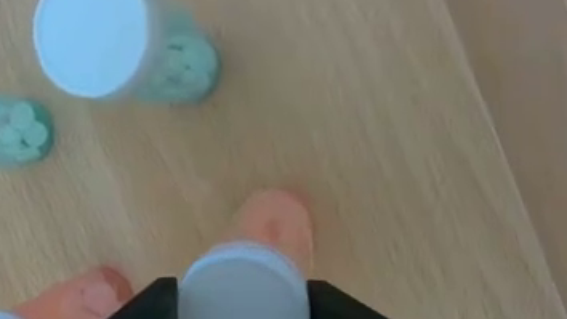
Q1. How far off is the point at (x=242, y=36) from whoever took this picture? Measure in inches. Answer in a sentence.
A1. I'd say 6.3 in.

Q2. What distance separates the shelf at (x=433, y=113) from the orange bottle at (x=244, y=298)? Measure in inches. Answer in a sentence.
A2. I get 3.3 in.

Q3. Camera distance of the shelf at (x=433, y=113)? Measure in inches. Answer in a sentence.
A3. It's roughly 6.1 in from the lens.

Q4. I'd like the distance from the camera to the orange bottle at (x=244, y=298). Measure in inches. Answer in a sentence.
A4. The depth is 3.9 in.

